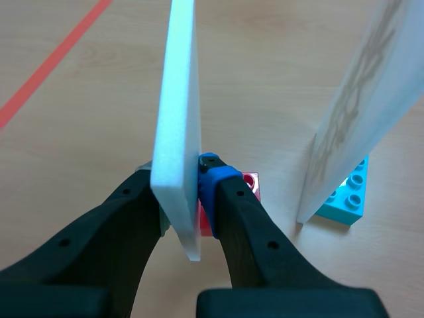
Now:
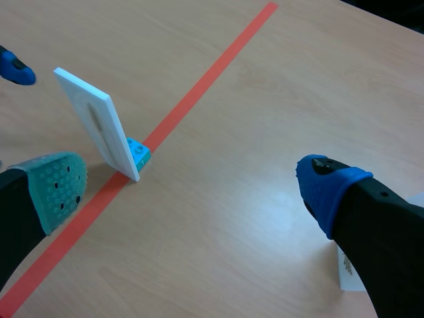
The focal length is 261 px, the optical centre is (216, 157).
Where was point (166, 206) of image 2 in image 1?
out of view
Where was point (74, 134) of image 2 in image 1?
out of view
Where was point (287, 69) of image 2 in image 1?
[142, 38]
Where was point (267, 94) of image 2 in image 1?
[117, 71]
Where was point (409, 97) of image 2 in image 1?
[296, 22]
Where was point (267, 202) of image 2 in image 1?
hidden
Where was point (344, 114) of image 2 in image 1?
[220, 62]
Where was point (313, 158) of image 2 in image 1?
on the gripper
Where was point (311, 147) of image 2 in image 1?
hidden
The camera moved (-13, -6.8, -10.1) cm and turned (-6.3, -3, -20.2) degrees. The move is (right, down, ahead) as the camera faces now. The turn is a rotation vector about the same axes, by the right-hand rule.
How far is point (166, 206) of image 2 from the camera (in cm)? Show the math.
In image 1: out of view, so can't triangulate
Depth ≈ 30.2 cm
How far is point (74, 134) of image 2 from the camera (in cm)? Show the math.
In image 1: out of view, so can't triangulate
Depth ≈ 33.2 cm
